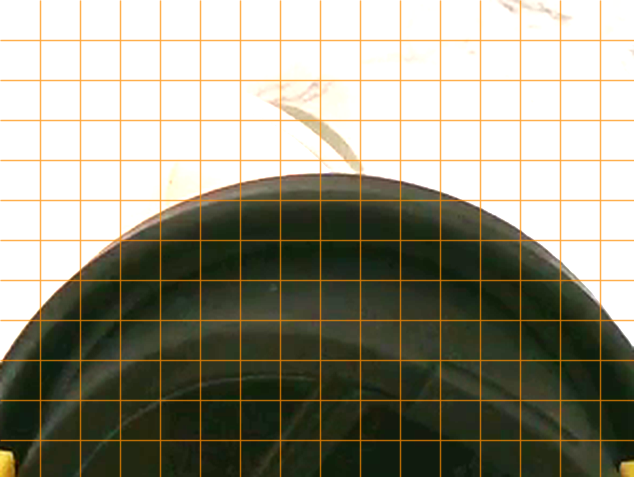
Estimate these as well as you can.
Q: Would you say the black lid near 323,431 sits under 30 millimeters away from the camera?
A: No
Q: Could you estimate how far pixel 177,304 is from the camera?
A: 88 millimeters
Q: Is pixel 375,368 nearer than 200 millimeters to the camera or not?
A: Yes
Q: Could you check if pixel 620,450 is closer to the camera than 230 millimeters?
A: Yes
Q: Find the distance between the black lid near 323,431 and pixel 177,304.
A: 20 millimeters
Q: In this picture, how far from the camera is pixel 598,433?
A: 92 millimeters
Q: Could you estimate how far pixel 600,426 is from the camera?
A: 93 millimeters
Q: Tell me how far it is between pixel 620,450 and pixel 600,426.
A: 6 millimeters
